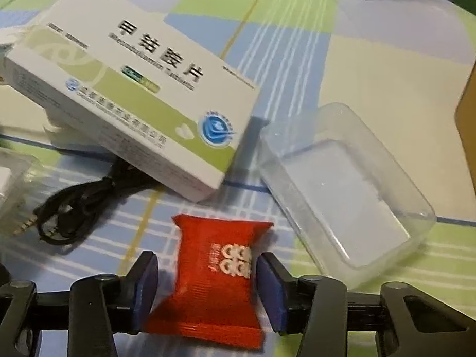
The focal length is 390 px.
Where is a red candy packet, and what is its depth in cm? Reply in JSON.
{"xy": [212, 276], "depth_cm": 13.4}
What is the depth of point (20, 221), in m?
0.19
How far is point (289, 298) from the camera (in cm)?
10.0
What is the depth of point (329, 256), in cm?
17.4
